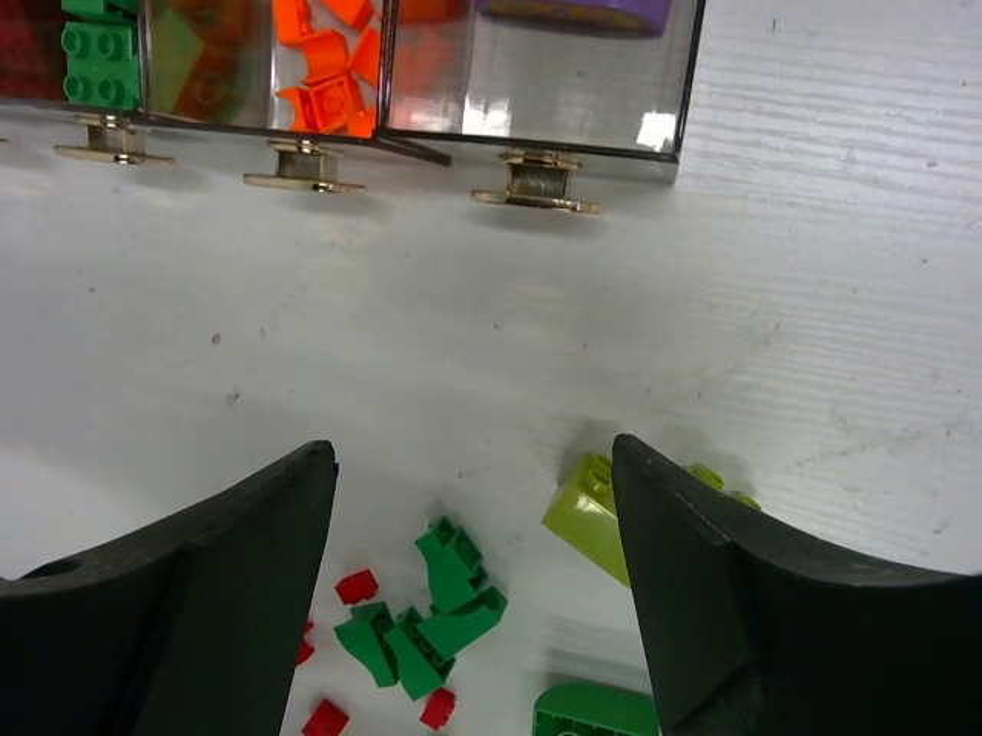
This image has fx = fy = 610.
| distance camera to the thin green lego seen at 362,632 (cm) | 25.8 |
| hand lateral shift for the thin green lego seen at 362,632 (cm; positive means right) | -5.1 |
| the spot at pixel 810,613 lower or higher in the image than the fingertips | lower |
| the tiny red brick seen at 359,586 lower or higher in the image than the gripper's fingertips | lower |
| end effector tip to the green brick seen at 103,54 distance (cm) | 21.0 |
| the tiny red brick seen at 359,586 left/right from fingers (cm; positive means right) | -5.4 |
